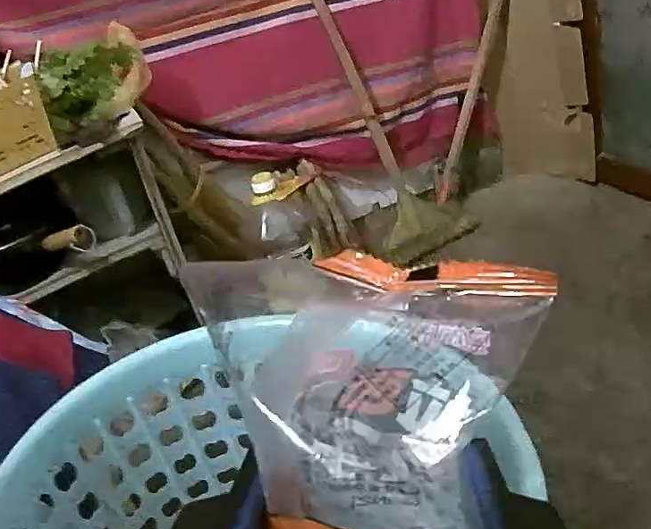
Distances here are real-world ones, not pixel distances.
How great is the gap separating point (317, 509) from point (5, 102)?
863mm

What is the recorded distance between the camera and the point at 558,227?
4.335ft

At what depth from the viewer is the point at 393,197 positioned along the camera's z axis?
56.31 inches

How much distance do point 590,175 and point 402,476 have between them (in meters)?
1.600

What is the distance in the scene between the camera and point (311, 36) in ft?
4.143

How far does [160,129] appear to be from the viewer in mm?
1064

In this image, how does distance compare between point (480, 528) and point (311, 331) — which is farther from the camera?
point (311, 331)

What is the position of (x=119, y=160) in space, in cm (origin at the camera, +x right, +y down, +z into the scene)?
(-33.2, -17.1, 83.7)

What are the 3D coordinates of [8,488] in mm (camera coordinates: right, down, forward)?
(-154, 102, 216)

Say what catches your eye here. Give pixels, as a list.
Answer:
- clear wrapper (389, 428)

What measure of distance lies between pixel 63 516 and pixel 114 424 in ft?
0.194

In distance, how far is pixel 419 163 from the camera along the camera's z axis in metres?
1.450

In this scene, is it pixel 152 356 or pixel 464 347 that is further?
pixel 152 356

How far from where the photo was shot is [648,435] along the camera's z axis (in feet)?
2.370

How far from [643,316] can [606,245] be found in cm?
28.5

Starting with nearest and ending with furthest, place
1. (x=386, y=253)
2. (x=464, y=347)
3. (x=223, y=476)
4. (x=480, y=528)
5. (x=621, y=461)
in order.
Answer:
(x=480, y=528) → (x=464, y=347) → (x=223, y=476) → (x=621, y=461) → (x=386, y=253)

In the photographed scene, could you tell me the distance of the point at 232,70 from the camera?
1.226 meters

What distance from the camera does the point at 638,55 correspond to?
3.863 feet
